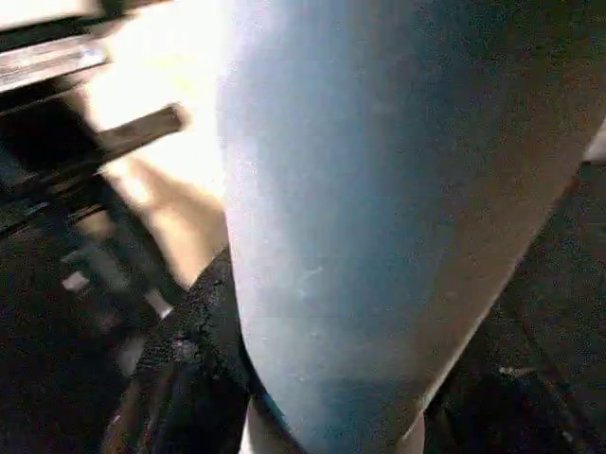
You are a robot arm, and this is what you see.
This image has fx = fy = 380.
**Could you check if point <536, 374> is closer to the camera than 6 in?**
yes

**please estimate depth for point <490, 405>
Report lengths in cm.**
7.1

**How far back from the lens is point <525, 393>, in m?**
0.066

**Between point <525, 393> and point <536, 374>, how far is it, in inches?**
0.2

